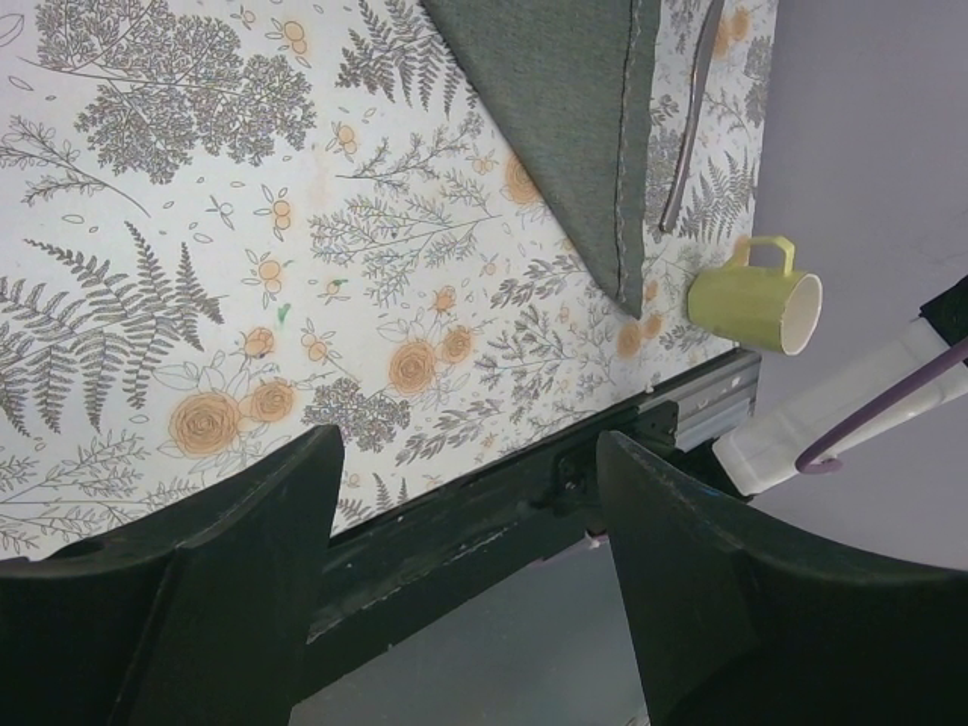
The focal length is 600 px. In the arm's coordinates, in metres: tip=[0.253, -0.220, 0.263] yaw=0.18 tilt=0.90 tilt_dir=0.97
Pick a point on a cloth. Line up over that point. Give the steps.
Cloth: at (560, 68)
Going straight down, the gripper lands at: (178, 308)
Offset right in the picture: about 0.287 m
Offset up in the picture: about 0.152 m
Picture right, in the arm's axes = (cos(yaw), sin(yaw)) = (cos(0.18), sin(0.18)) = (0.984, 0.179)
Picture up, in the arm's axes = (-sin(yaw), cos(yaw)) = (-0.179, 0.984)
Move = offset right * picture right + offset up * picture up = 0.287 * (0.984, 0.179) + 0.152 * (-0.179, 0.984) = (0.255, 0.201) m
Target = tip + move = (0.253, -0.220) + (0.255, 0.201) = (0.508, -0.019) m
Distance to move = sqrt(0.255^2 + 0.201^2) = 0.325 m
Lined up to begin with (within 0.02 m)? 0.325 >= 0.02, so no
